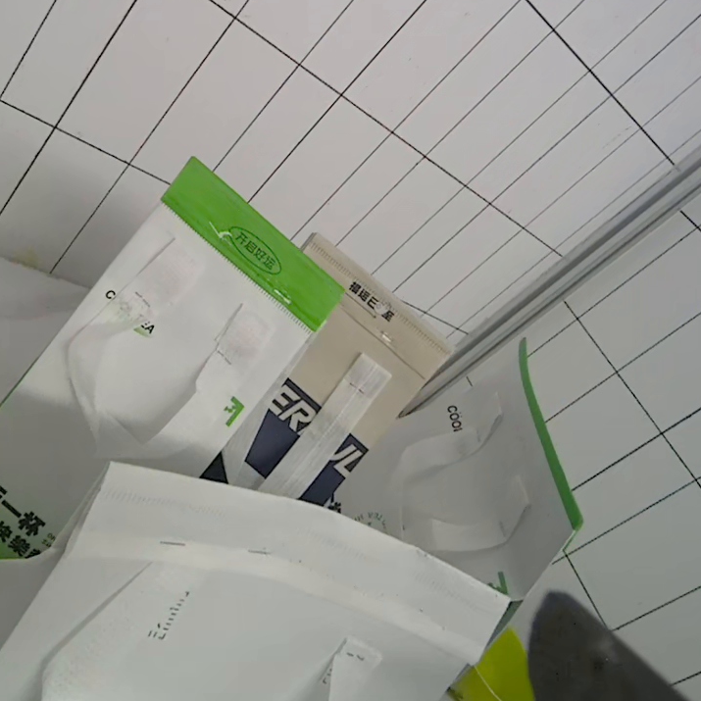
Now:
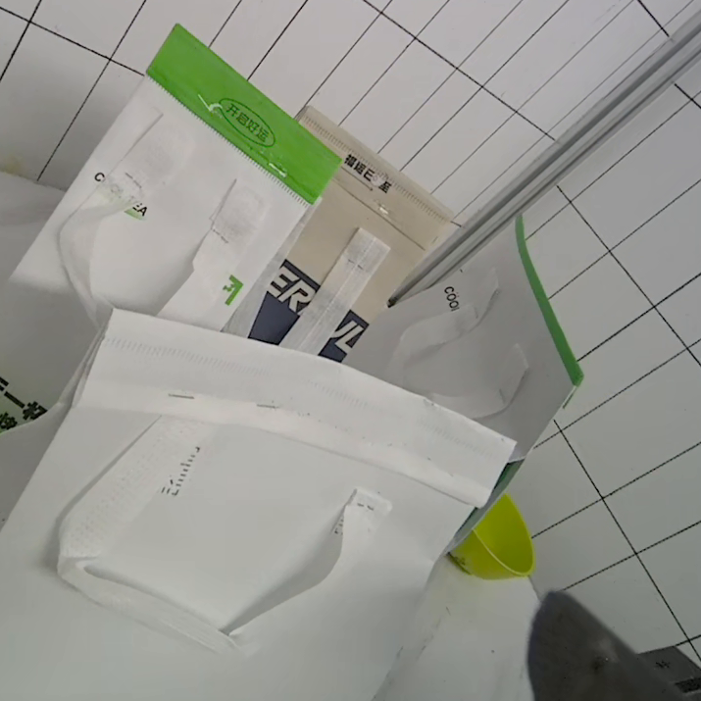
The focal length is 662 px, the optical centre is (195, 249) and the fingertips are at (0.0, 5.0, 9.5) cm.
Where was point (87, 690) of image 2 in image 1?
out of view
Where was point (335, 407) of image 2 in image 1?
[327, 556]
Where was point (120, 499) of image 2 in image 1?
[106, 645]
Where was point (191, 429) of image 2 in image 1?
[181, 576]
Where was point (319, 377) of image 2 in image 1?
[312, 525]
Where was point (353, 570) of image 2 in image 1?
out of view
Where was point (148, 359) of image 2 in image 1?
[142, 509]
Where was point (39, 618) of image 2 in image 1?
out of view
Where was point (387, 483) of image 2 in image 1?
[378, 634]
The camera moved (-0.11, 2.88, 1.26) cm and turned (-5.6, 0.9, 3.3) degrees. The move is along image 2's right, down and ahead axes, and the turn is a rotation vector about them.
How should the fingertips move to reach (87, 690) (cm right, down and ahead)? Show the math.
Match in image 1: out of view, so can't triangulate
Depth by eye ≈ 28.7 cm
Right of the camera ≈ -4.7 cm
Down from the camera ≈ 17.9 cm
From the fingertips = (right, down, depth) - fingertips = (-4.7, 17.9, 28.7) - (0.0, 5.0, 9.5) = (-4.7, 12.9, 19.2) cm
Between the fingers? no
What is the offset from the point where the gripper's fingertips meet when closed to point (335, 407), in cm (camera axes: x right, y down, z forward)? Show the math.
Match in image 1: (327, 556)
Lens distortion: small, but non-square pixels can throw off triangulation
Depth by eye ≈ 28.1 cm
Right of the camera ≈ 5.9 cm
Down from the camera ≈ 6.3 cm
From the fingertips = (right, down, depth) - fingertips = (5.9, 6.3, 28.1) - (0.0, 5.0, 9.5) = (5.9, 1.3, 18.6) cm
Between the fingers? no
